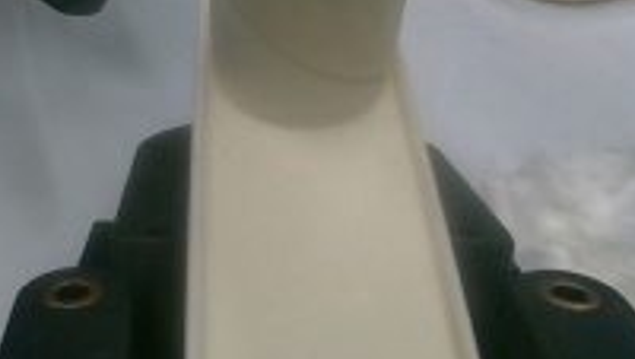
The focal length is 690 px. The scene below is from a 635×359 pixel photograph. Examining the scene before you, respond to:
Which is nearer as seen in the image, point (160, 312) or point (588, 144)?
point (160, 312)

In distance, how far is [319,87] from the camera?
0.312 feet

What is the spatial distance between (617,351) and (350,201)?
0.032 meters

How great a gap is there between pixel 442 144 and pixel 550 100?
0.163 feet

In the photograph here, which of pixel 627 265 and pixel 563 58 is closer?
pixel 627 265

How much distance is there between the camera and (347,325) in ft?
0.245

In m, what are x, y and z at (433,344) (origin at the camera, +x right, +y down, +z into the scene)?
(0.012, 0.017, 0.074)

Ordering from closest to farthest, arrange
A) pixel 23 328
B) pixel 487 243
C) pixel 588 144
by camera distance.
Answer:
pixel 23 328
pixel 487 243
pixel 588 144

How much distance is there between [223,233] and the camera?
3.19 inches

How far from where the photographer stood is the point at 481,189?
9.09 inches

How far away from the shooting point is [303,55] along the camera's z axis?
0.093 m

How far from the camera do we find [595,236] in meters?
0.223

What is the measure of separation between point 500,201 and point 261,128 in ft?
0.496

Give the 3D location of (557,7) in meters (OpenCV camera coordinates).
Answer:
(0.100, -0.073, 0.305)

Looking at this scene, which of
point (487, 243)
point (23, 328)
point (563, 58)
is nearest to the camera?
point (23, 328)

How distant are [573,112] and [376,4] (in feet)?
0.625

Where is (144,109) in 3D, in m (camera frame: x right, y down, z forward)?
(-0.062, -0.025, 0.241)

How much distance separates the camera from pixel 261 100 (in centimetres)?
9.3

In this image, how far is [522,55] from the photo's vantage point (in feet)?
0.921

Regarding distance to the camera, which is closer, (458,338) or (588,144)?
(458,338)

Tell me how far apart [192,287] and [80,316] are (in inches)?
0.50

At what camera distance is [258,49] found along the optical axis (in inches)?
3.67
